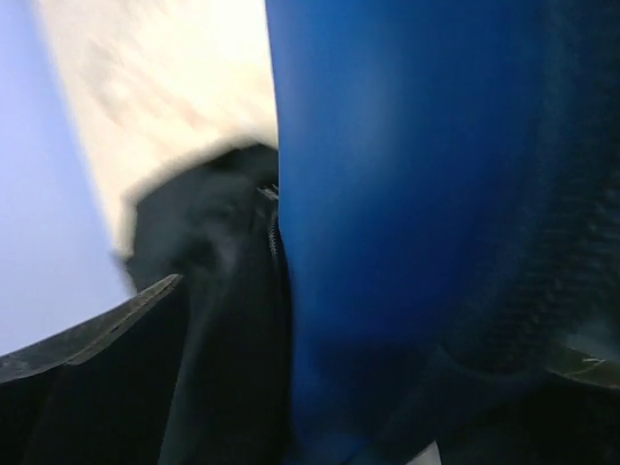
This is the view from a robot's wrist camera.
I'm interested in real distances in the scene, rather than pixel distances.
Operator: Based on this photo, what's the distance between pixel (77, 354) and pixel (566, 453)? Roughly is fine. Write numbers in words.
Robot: eight centimetres
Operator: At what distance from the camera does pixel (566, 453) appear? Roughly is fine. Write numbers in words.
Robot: six centimetres
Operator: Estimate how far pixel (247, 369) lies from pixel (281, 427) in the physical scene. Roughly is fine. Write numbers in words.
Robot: two centimetres
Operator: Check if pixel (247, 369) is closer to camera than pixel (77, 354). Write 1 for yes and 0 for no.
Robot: 0
